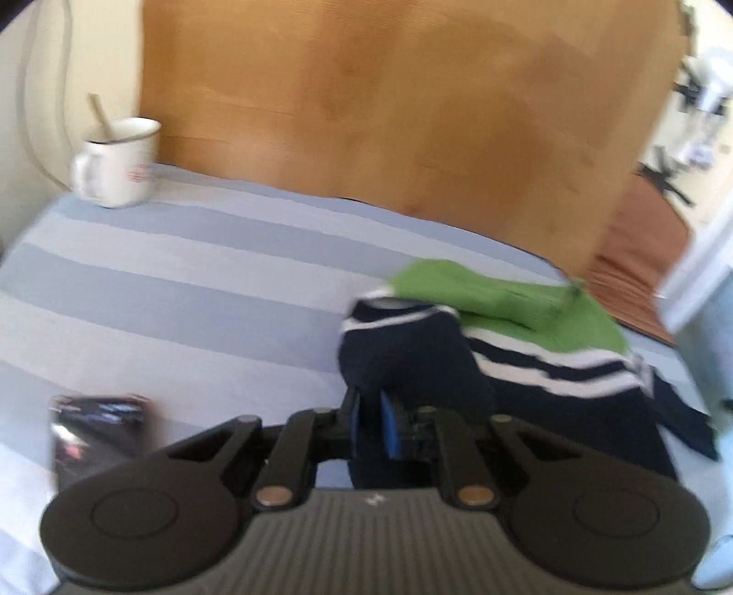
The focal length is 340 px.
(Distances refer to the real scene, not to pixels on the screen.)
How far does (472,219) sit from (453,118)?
165 millimetres

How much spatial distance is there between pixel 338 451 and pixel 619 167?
0.603m

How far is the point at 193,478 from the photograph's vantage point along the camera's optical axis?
0.195 feet

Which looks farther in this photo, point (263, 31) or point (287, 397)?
point (263, 31)

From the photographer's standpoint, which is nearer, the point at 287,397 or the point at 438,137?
the point at 287,397

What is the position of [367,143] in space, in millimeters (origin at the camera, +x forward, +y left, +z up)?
(398, 9, 220)

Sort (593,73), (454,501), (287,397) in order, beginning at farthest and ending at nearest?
1. (593,73)
2. (287,397)
3. (454,501)

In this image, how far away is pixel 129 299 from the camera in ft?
0.712

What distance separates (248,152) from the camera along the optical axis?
384mm

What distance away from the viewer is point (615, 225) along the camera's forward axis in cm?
49.6

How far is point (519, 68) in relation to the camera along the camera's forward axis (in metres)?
0.318

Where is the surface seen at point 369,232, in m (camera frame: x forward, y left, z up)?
(0.393, 0.006, 0.097)

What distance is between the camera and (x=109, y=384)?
16.9 cm

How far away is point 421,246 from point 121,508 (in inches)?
15.63

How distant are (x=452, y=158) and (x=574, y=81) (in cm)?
22.1

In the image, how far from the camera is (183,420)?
7.02 inches

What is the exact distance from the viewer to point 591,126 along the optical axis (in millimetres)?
375

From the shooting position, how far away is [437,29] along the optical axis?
281 millimetres

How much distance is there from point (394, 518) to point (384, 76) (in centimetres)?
42.0

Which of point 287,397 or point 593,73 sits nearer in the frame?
point 287,397

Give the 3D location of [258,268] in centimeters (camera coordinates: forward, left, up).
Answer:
(28.9, 10.2, 4.1)

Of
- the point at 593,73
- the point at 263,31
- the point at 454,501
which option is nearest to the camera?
the point at 454,501

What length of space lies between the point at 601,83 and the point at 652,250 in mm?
402
